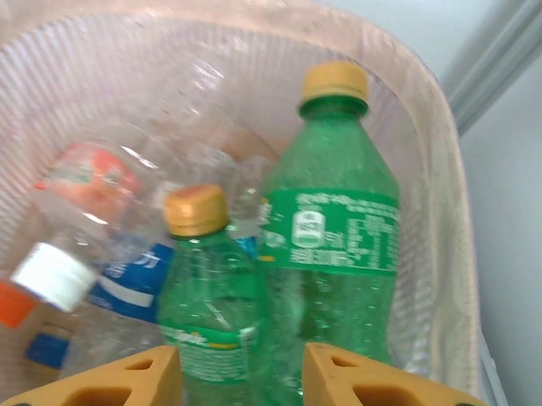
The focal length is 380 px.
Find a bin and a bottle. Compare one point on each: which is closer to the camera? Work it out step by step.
Bin: pixel (30, 70), depth ≈ 20.8 cm
Bottle: pixel (329, 201), depth ≈ 14.5 cm
Depths: 14.5 < 20.8
Answer: bottle
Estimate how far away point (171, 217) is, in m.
0.174
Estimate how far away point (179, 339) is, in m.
0.183
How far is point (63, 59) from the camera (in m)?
0.213
